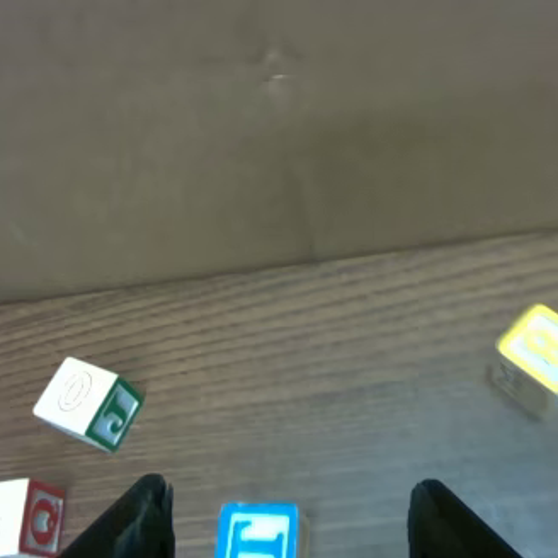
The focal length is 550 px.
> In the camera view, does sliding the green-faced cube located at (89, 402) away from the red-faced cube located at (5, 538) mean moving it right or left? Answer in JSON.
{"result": "right"}
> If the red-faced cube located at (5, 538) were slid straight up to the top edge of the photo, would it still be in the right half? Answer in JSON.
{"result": "no"}
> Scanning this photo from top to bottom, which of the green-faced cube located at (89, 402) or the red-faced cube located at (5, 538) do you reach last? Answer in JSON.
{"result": "the red-faced cube"}
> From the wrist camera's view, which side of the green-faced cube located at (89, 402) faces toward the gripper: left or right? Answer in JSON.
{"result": "right"}
